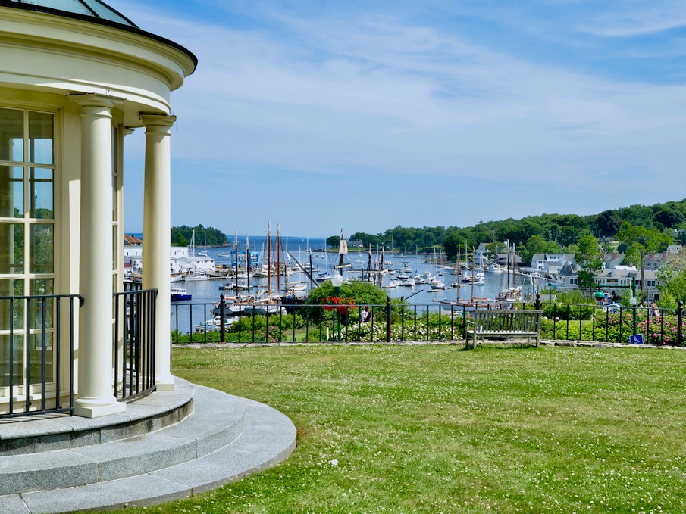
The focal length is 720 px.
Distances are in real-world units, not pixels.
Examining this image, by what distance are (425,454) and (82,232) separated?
3.90m

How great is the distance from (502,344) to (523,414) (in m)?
7.32

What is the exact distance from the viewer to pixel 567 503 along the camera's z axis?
5814mm

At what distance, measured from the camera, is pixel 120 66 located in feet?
22.8

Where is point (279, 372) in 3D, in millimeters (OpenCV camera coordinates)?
(-1054, 1910, 12021)

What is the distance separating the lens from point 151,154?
8.31 meters

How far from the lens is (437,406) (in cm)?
933

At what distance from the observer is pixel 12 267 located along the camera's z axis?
6.88m

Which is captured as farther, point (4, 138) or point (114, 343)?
point (114, 343)

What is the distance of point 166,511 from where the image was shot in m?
5.54

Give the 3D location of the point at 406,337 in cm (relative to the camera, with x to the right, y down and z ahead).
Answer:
(167, 212, 1892)

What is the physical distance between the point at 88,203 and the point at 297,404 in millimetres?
3973

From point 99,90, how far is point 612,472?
19.3 ft

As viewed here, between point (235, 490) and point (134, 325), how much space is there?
108 inches

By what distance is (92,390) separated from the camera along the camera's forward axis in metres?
6.78

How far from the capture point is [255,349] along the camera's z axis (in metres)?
15.3

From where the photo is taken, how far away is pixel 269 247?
7748 centimetres

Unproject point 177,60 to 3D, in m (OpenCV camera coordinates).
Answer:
(-1.74, -2.08, 7.67)

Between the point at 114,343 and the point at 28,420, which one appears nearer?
the point at 28,420

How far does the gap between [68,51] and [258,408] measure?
15.2 ft
